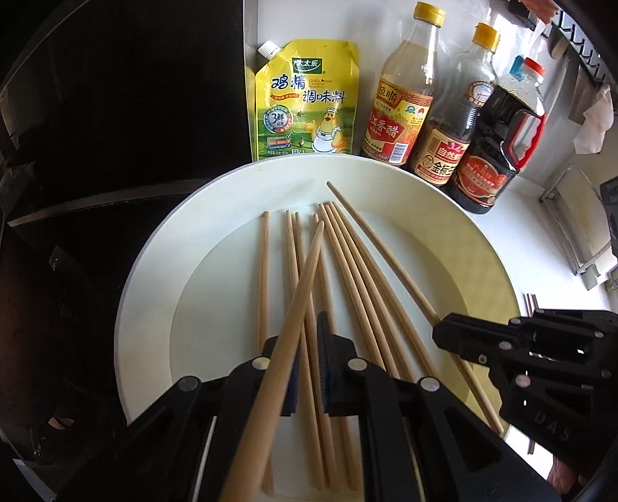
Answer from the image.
How far does the point at (145, 323) lie from the point of view of this shot?
Answer:
Close to 12.8 cm.
Which is nearer to us in this shot, the point at (128, 323) or the point at (491, 218)?
Answer:
The point at (128, 323) is nearer the lens.
What's the distance from my viewpoint to the point at (426, 149)?
Answer:
Roughly 25.2 cm from the viewpoint.
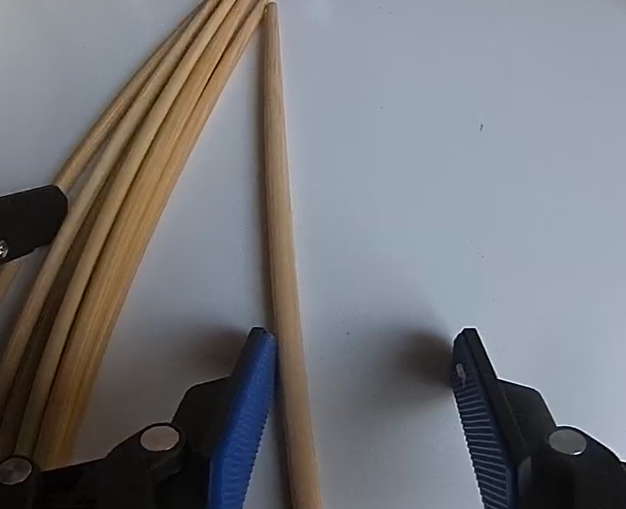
How far does the point at (81, 92) lie from the point of view of this shot?
Answer:
Close to 18.0 cm.
Which is nearer to us in this shot, the point at (378, 324) or the point at (341, 57)?
Answer:
The point at (378, 324) is nearer the lens.
What's the distance from my viewpoint to the point at (161, 209)?
Answer:
Roughly 15.1 cm from the viewpoint.
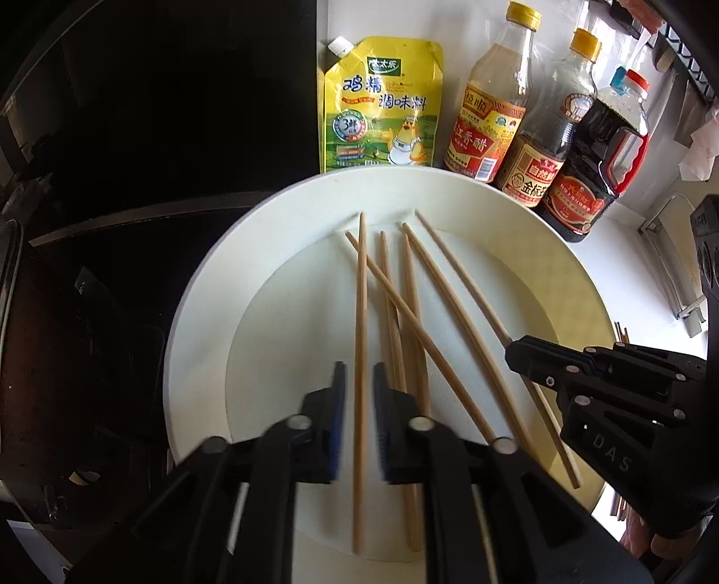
How far does the point at (162, 117) lie from the point of view of this shot?
Answer:
Close to 16.4 cm.
Which is nearer to us in this shot, the point at (437, 126) or the point at (531, 151)?
Answer:
The point at (531, 151) is nearer the lens.
What's the distance from my viewpoint to the point at (180, 422)?
Answer:
Roughly 10.4 cm from the viewpoint.
